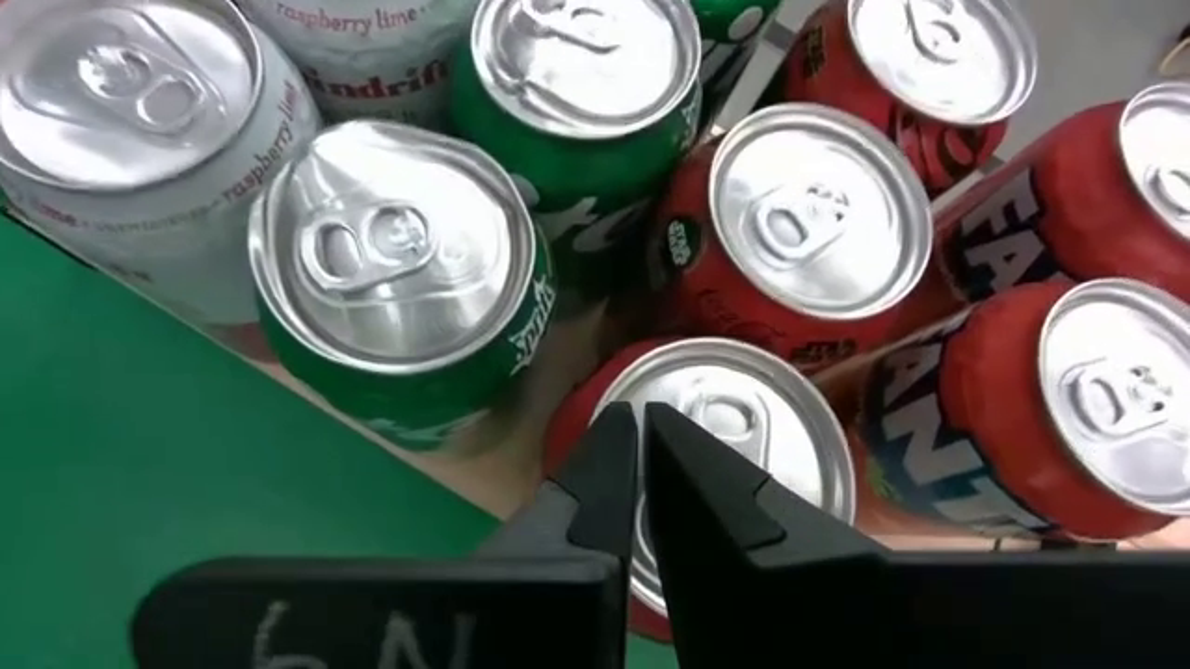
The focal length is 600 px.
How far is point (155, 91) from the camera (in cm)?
11.9
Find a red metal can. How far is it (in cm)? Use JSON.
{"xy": [1018, 430], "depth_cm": 13.4}
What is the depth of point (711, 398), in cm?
11.3
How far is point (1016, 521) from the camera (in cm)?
14.6
